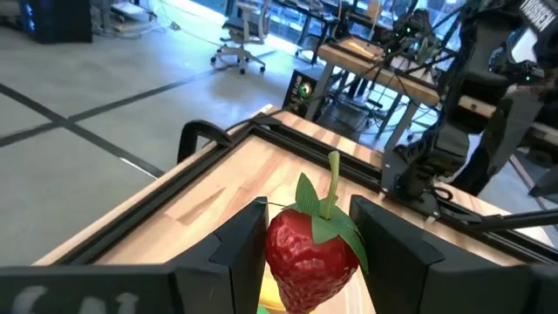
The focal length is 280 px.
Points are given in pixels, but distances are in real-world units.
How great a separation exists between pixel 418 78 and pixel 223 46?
8.062ft

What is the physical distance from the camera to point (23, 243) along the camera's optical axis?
1.10m

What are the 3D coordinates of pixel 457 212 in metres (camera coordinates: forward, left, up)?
(0.605, -0.379, -0.113)

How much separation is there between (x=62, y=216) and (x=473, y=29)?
5.214 ft

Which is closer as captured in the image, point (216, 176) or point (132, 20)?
point (216, 176)

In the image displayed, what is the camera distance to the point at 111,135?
1.79 m

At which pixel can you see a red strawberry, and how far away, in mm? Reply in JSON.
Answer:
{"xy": [310, 253], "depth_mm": 84}

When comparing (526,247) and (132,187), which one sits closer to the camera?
(526,247)

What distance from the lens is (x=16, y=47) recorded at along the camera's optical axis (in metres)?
2.32

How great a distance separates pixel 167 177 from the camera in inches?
17.13

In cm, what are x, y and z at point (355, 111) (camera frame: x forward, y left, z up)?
(292.8, -76.0, 50.6)

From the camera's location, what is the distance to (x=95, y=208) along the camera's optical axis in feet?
4.35

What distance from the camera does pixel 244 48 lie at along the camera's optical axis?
12.411ft

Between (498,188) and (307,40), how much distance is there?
3.24m

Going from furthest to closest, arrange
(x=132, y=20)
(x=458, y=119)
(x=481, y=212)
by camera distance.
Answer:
(x=132, y=20) → (x=481, y=212) → (x=458, y=119)

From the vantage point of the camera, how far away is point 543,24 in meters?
0.36

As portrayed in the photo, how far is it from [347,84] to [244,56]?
130.3 centimetres

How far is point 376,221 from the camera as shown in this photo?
81mm
